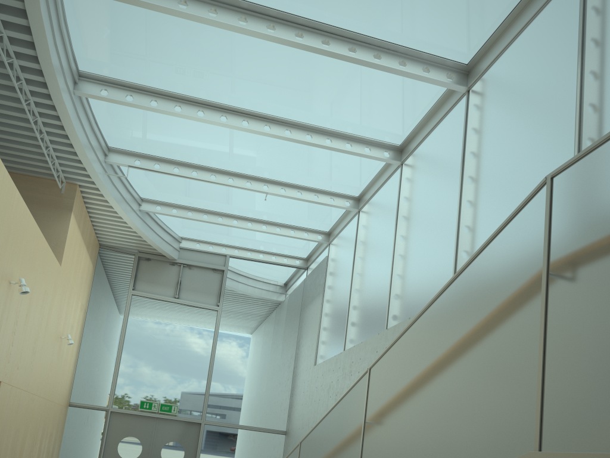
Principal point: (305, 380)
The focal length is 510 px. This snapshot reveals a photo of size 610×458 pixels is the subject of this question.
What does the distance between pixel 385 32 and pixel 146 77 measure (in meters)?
2.99

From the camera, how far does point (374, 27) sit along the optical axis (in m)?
5.34

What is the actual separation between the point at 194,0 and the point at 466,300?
4824mm

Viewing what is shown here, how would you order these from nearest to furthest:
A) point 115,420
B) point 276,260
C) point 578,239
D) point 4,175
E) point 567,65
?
point 578,239
point 567,65
point 4,175
point 115,420
point 276,260

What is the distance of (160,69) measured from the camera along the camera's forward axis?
617 cm

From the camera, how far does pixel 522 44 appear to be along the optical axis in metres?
4.97

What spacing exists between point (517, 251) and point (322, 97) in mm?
5546

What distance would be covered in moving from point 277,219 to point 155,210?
2390mm

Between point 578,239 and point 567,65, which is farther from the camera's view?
point 567,65

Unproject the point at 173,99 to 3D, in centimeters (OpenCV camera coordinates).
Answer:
(-173, -369, 665)

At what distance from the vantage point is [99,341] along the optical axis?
10907 millimetres

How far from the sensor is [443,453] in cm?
225

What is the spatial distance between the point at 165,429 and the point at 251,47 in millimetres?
7641

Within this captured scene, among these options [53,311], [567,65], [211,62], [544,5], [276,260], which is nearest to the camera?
[567,65]

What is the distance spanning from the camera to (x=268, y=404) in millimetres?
11754

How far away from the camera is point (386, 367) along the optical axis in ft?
9.83

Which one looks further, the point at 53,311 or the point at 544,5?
the point at 53,311

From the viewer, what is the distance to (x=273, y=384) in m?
11.8

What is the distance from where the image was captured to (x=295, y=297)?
12.3 meters

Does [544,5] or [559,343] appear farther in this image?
[544,5]

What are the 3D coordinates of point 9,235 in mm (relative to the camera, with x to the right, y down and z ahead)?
(-3260, -1601, 5578)

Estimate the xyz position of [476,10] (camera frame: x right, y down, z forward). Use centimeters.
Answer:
(172, -370, 506)

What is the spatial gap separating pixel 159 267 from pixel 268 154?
15.2ft
